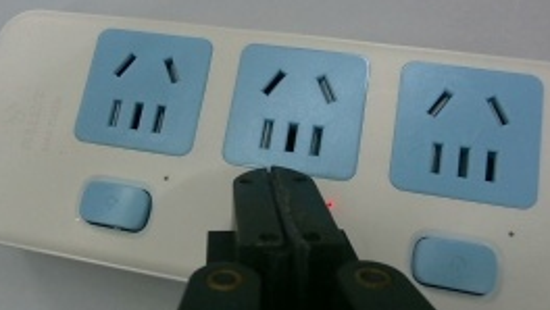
[request] How far away from the viewer does the point at x=157, y=130 sit, in cm?
[reply] 11.9 centimeters
[request] How much distance separates the camera from the point at x=234, y=3, in cm?
[reply] 16.3 centimeters
[request] Camera distance of the point at x=282, y=119, in cm?
[reply] 11.9 centimeters
[request] From where this photo was taken, how far away is the point at x=51, y=244, in cm?
[reply] 11.2 centimeters
[request] For this image, determine the depth of the point at x=328, y=84. I need it in cm.
[reply] 12.1 centimeters
[request] Estimate how far from the lens the point at x=134, y=59 is. I need it in cm.
[reply] 12.6 centimeters
[request] I'm wondering how far the point at x=157, y=130 is from the point at x=134, y=59. I need it in cm.
[reply] 2.3 centimeters
[request] Give the depth of the point at x=146, y=263 relative to the camera. I need it in cm.
[reply] 11.1 centimeters
